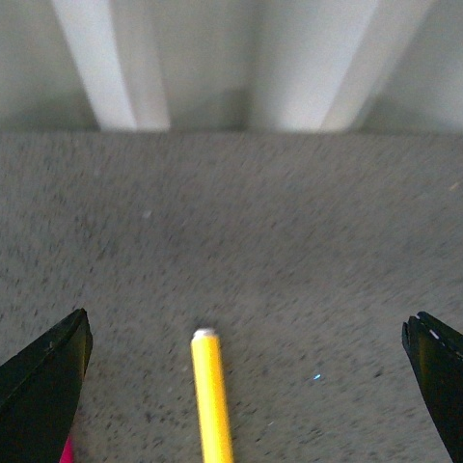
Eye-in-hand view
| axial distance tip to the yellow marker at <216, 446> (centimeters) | 5 |
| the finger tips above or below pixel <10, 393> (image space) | above |
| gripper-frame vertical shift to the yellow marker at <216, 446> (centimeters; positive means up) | -13 |
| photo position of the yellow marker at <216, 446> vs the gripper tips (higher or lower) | lower |
